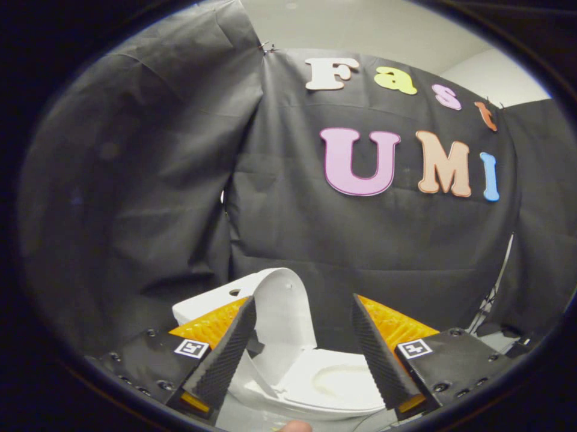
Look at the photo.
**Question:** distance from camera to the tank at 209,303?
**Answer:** 36.4 cm or so.

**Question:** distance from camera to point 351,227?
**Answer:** 68.8 cm or so.

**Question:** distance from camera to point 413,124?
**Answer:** 62.3 cm or so.

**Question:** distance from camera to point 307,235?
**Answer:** 72.4 cm or so.

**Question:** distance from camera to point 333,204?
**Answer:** 70.2 cm or so.

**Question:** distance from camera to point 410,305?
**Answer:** 64.3 cm or so.

